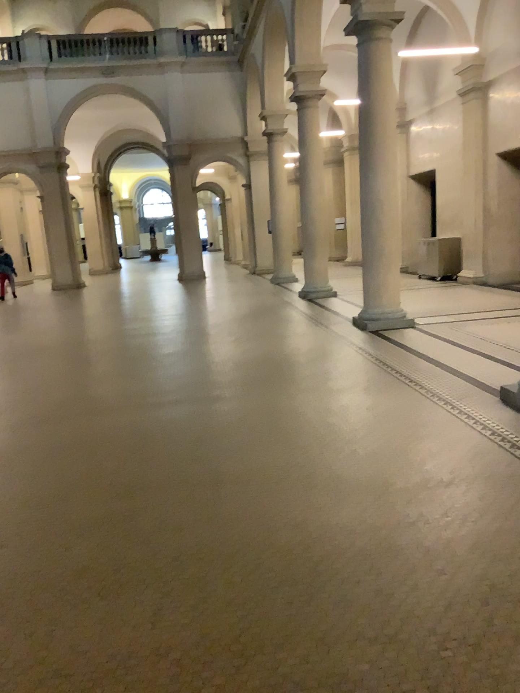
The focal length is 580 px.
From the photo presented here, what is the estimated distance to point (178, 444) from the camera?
4.34m

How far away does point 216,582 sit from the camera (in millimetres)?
2602

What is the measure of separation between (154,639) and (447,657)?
1.10 m

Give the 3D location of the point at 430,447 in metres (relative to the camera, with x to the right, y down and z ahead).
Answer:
(1.17, 0.74, 3.94)

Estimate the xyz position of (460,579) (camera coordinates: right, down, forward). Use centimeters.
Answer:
(88, 105, 251)

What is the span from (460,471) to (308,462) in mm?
952

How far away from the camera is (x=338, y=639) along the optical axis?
2.20 m

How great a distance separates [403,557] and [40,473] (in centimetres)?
250

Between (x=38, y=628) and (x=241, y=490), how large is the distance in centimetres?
143

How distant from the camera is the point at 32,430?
15.8 ft

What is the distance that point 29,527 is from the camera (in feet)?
10.5

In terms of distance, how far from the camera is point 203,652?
2176 mm

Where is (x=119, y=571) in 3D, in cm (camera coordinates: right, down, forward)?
(-66, 110, 273)

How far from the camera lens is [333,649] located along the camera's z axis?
7.04 ft

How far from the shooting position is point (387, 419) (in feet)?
14.8

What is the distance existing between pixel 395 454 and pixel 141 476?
1698 millimetres

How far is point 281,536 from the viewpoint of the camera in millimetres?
2959
